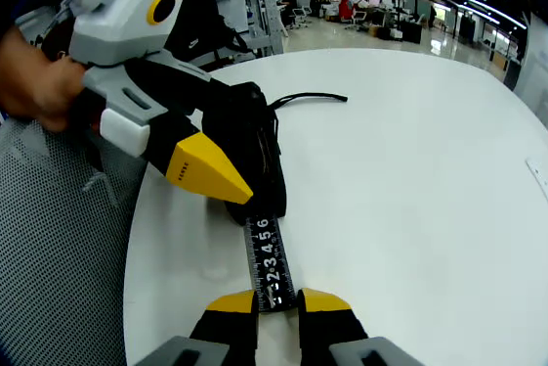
(1) In the real world, how wide is the tape measure?
Solution: 2.3 cm.
